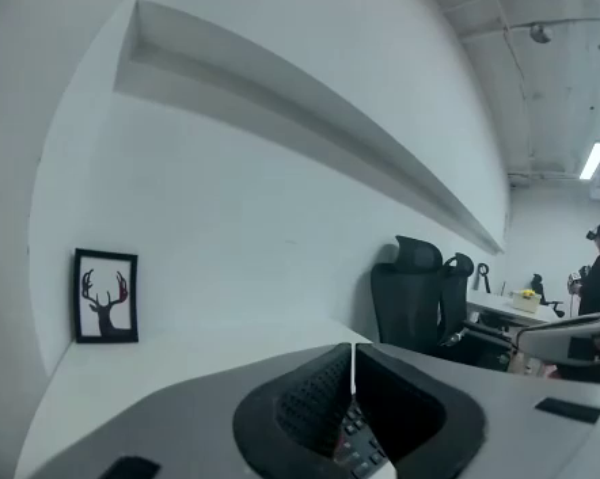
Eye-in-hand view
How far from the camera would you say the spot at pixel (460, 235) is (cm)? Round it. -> Roughly 151 cm.
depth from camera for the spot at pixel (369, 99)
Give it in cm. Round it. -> The camera is 57 cm from the spot at pixel (369, 99).
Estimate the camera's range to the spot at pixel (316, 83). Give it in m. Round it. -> About 0.49 m.
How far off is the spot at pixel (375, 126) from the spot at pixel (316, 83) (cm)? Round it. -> My estimate is 25 cm.
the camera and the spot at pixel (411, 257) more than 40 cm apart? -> yes
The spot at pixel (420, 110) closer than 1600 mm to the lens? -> yes
